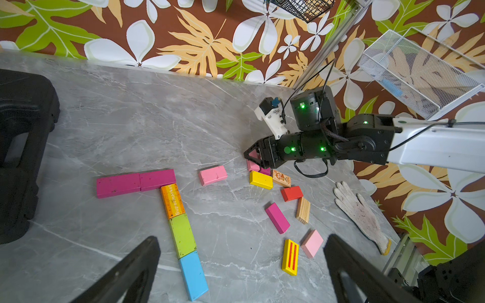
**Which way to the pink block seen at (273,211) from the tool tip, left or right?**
right

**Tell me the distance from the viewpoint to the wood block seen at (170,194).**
0.315 metres

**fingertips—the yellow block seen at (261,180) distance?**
0.341 metres

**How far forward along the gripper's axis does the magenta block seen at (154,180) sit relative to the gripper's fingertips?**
0.195 metres

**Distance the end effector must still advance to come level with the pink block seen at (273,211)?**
0.231 metres

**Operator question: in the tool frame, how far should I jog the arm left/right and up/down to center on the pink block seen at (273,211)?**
right 0.076 metres; down 0.213 metres

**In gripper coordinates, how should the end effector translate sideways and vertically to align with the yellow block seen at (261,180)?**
right 0.052 metres; down 0.172 metres

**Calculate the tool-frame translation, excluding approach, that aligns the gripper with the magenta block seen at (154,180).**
left 0.161 metres; down 0.102 metres

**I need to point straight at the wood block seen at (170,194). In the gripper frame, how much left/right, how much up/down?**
left 0.131 metres; down 0.123 metres

